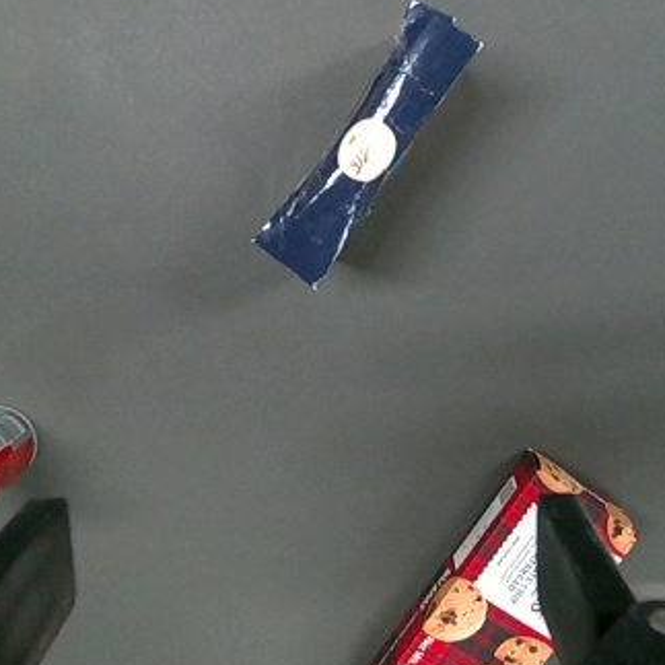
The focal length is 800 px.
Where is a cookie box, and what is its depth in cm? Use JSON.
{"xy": [476, 661], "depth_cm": 48.1}
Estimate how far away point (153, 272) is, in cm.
48.9
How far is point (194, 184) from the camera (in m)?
0.481
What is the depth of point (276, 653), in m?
0.528
